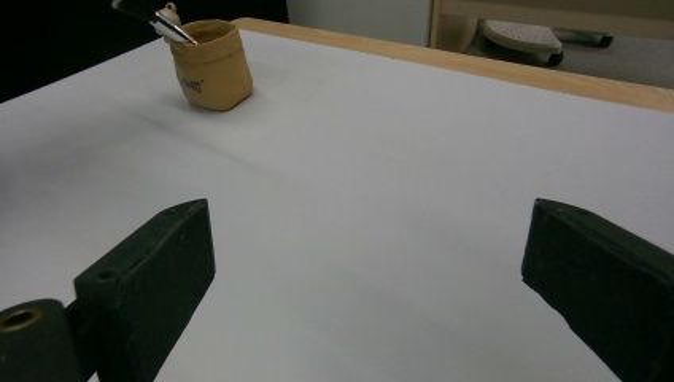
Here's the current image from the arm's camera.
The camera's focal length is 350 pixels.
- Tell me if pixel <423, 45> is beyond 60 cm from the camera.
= yes
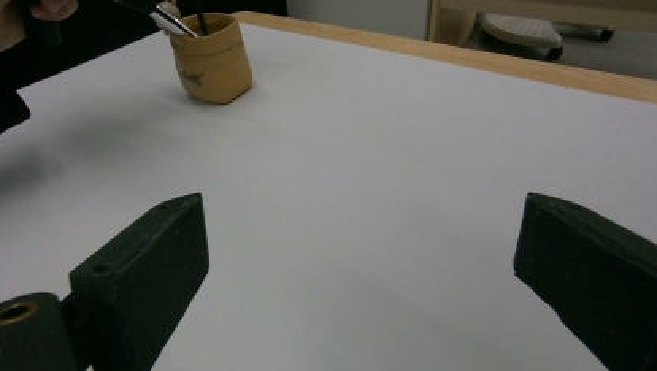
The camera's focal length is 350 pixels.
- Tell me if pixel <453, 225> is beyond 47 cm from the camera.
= no
